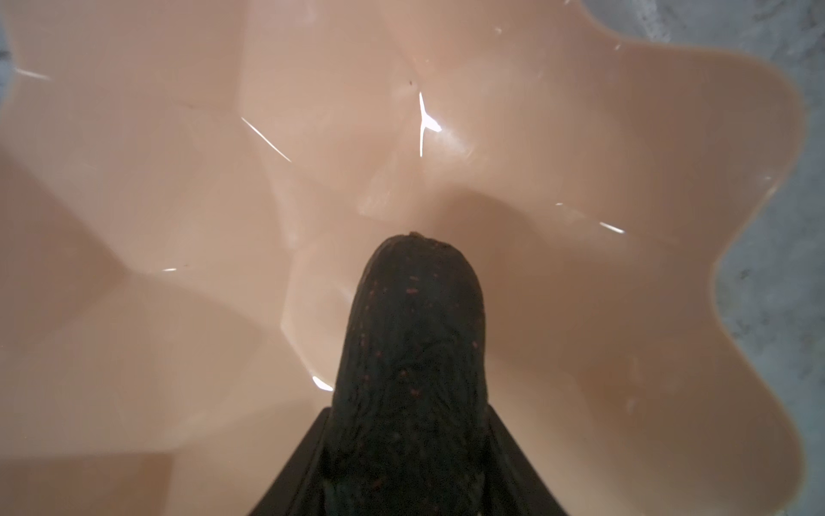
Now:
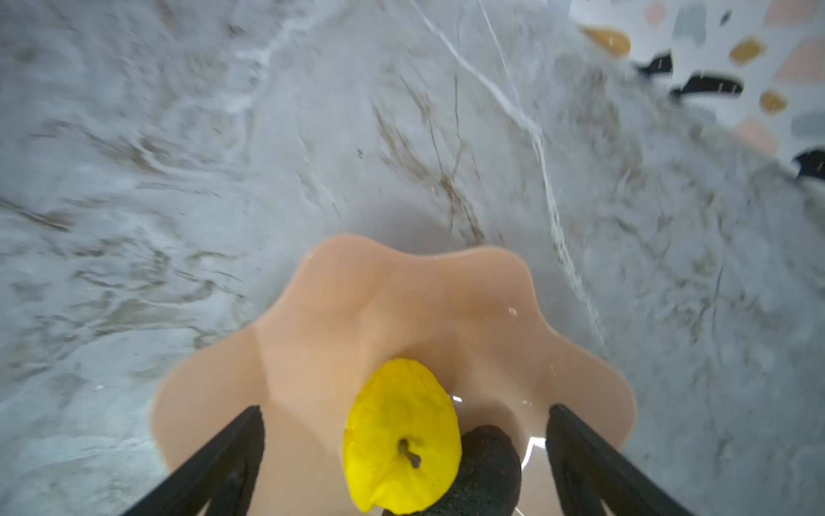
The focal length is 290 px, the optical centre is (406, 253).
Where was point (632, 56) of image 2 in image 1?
out of view
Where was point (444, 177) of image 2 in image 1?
out of view
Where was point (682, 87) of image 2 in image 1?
out of view
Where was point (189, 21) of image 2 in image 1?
out of view
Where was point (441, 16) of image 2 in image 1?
out of view
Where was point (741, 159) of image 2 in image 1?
out of view
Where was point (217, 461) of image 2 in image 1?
on the gripper
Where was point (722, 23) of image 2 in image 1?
out of view
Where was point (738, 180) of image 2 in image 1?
out of view
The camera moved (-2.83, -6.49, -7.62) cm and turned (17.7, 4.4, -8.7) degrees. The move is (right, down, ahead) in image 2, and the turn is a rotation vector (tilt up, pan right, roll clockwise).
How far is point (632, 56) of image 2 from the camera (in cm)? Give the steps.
Same point in image 1: out of view, so can't triangulate
Depth by eye ~ 31.3 cm
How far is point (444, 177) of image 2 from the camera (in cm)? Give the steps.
Same point in image 1: out of view, so can't triangulate
Depth by eye ~ 24.0 cm
